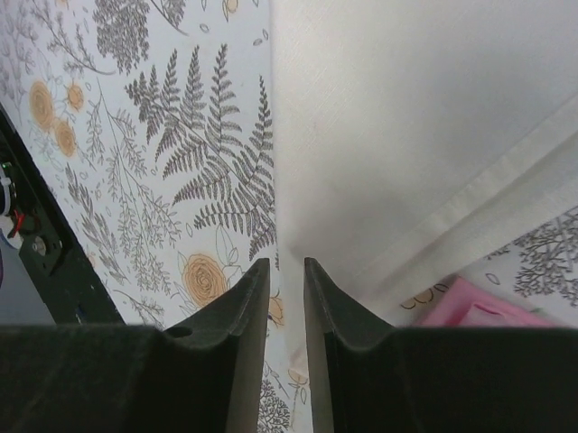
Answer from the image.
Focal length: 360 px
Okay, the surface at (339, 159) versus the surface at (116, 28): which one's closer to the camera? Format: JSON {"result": "surface at (339, 159)"}
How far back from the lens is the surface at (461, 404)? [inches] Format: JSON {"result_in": 1.2}
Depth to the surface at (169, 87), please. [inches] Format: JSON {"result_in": 8.2}
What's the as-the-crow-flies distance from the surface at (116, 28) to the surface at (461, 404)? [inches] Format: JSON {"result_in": 10.5}
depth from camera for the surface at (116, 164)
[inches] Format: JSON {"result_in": 10.0}
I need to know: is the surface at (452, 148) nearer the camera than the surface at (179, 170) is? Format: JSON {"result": true}
